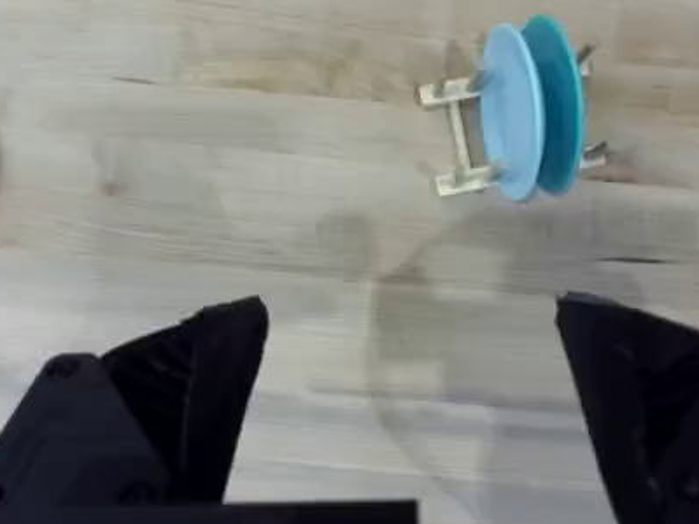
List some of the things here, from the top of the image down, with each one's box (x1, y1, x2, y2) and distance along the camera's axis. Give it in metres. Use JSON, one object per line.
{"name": "light blue plate", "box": [522, 16, 587, 195], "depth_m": 0.382}
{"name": "light blue plate", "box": [480, 25, 545, 202], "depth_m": 0.425}

